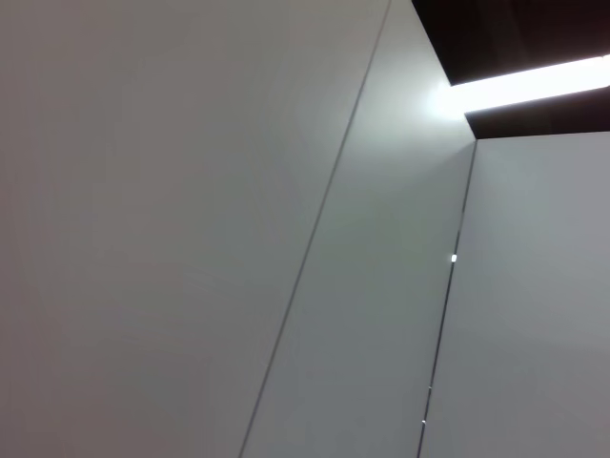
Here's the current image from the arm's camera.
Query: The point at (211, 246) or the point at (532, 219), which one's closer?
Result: It looks like the point at (211, 246) is nearer.
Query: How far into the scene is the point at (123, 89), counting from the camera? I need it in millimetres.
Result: About 476 millimetres from the camera.
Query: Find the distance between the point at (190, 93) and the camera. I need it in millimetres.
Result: Close to 537 millimetres.
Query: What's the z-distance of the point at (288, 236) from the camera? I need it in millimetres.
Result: 656 millimetres from the camera.
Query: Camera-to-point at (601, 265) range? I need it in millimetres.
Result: 930 millimetres from the camera.
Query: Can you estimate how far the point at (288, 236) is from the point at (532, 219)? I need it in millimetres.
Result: 584 millimetres
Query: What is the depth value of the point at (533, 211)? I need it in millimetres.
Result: That's 1059 millimetres.
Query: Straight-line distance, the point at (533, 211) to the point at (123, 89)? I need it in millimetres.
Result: It comes to 818 millimetres.
